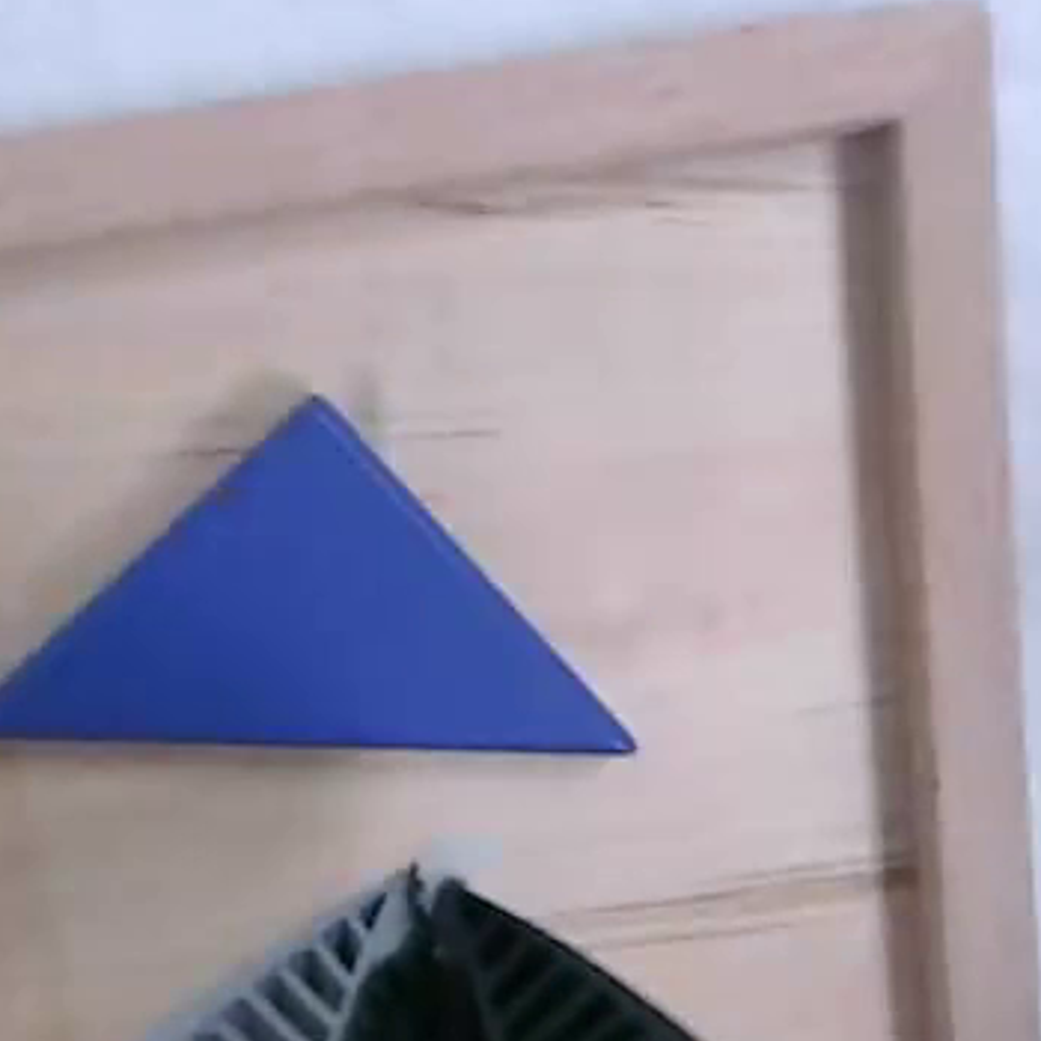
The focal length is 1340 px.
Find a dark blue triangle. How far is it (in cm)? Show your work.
Position in the image: (301, 611)
Opposite edges: (295, 746), (303, 407)
Apparent size = √((303 - 295)² + (746 - 407)²) = 339 px
True size ≈ 3.6 cm
Depth = focal length · true size / apparent size = 1340 · 3.6 / 339 = 14.2 cm
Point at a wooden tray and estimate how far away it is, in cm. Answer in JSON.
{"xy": [652, 304], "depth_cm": 14.2}
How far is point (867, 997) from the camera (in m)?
0.160
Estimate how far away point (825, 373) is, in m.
0.145
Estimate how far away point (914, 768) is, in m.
0.156
